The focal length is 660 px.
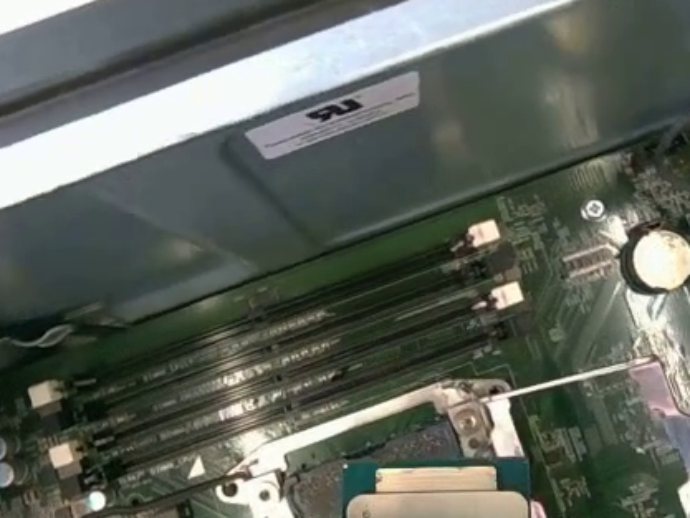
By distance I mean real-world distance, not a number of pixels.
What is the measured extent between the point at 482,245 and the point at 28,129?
157mm

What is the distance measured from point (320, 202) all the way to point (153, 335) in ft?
0.303

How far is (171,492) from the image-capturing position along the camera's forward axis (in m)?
0.219

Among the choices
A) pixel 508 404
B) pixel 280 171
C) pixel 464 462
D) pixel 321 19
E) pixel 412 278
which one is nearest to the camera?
pixel 321 19

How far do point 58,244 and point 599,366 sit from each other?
0.539ft

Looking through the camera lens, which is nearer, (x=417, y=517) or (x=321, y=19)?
(x=321, y=19)

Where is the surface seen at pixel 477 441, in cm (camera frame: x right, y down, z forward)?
(4.3, 5.9, 20.8)

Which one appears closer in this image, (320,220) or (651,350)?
(320,220)

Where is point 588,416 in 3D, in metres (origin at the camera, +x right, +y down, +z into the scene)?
(0.080, 0.052, 0.209)

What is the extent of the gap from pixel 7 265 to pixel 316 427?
112mm

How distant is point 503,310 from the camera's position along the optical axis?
20.2 cm

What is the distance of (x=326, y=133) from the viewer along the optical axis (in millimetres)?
121

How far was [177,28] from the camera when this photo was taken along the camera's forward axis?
7.6 cm

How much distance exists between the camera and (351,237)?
0.219 m

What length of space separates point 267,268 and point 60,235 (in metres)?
0.095

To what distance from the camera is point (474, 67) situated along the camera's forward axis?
11.1cm

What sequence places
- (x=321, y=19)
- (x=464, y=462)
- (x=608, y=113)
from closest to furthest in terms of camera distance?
(x=321, y=19), (x=464, y=462), (x=608, y=113)

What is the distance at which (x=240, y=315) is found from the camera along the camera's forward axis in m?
0.224

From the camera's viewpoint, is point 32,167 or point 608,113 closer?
point 32,167

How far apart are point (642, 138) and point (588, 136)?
0.104ft

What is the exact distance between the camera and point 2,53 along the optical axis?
78 millimetres

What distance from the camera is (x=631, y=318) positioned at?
0.692 ft

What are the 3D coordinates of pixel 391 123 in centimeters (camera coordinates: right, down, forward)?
(0.9, -2.6, 12.7)
